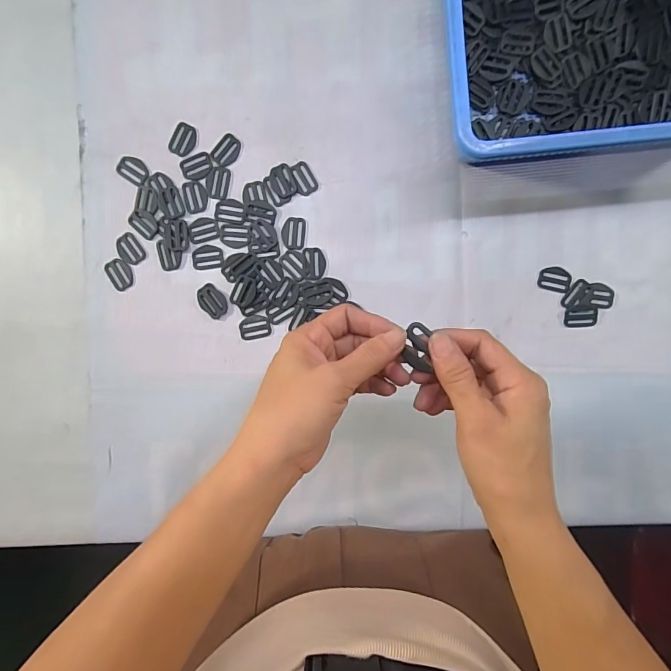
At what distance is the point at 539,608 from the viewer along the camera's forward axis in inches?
9.03

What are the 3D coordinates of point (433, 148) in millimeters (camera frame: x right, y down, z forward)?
(99, -189, 418)

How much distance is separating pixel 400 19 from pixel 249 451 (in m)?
0.429

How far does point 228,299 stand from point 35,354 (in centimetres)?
22.1

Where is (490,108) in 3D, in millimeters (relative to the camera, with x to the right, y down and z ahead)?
(152, -223, 406)

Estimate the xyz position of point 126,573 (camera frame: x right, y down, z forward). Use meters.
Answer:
(-0.117, 0.133, 0.230)

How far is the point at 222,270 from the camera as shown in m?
0.427

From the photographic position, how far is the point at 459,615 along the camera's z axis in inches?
12.06

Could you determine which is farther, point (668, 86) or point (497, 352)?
point (668, 86)

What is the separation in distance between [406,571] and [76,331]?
0.402 metres

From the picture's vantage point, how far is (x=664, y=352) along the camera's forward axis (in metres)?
0.424

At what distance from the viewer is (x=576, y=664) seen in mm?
220

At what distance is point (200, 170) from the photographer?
423 mm

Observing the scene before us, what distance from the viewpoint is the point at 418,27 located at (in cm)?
40.5

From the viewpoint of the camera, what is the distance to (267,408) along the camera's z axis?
22.8 centimetres

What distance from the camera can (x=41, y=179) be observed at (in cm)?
42.4

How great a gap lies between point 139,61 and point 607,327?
54.7 centimetres

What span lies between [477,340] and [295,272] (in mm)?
226

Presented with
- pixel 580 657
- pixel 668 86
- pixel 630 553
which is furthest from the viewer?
pixel 630 553

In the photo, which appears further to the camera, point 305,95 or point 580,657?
point 305,95

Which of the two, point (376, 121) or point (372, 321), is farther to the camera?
point (376, 121)

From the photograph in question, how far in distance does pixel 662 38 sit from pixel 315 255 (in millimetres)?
385

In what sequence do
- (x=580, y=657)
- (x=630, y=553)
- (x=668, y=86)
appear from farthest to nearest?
(x=630, y=553) > (x=668, y=86) > (x=580, y=657)
